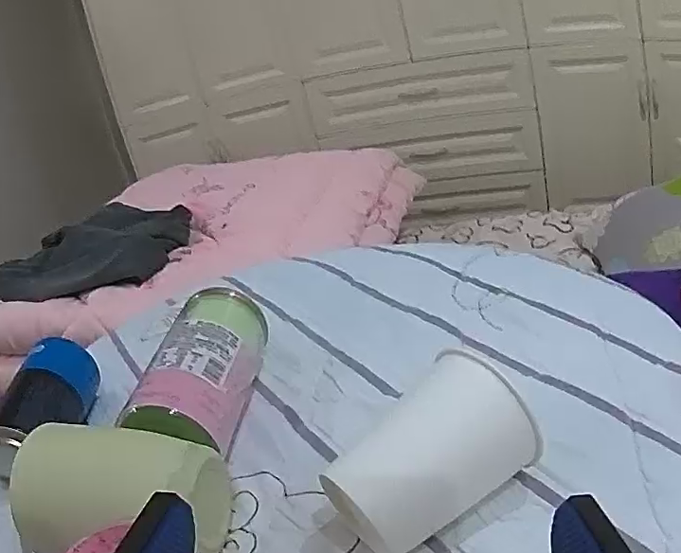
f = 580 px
A string stretched from pixel 37,79 to pixel 12,199 would measure 77 centimeters.
A string stretched from pixel 293,242 to pixel 21,182 would measure 240 centimeters.
A string stretched from pixel 432,98 to pixel 113,222 would measure 114 centimeters.
As far as I can tell, pixel 293,242 is 114 centimeters from the camera.
Seen from the camera, pixel 12,199 lies at a depth of 276 centimeters.
The distance from the camera to pixel 517,130 comes out to 190 centimeters.
